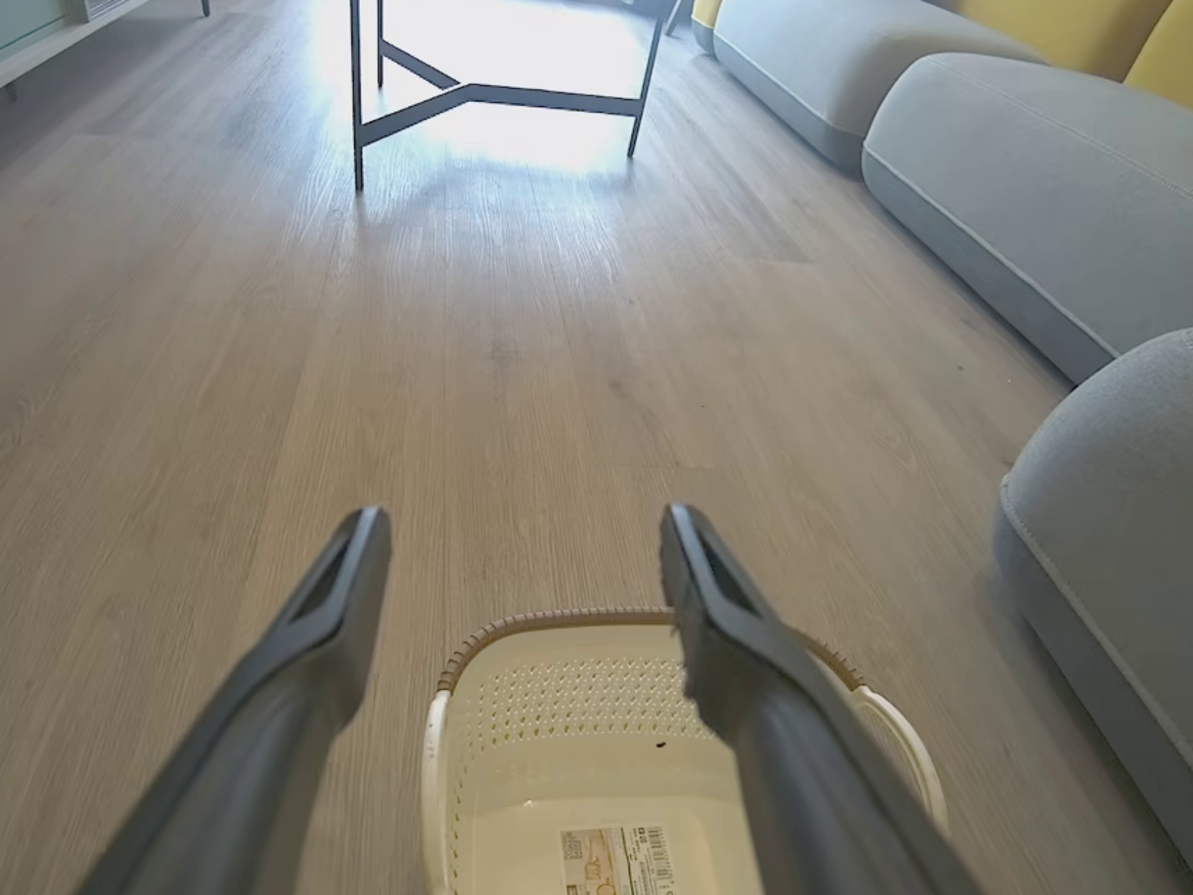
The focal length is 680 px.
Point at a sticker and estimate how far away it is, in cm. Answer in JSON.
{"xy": [616, 856], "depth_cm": 49.6}
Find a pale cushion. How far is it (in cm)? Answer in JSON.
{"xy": [821, 34], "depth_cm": 176.4}
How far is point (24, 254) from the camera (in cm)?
101.1
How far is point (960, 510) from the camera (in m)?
0.844
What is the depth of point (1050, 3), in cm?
168.3
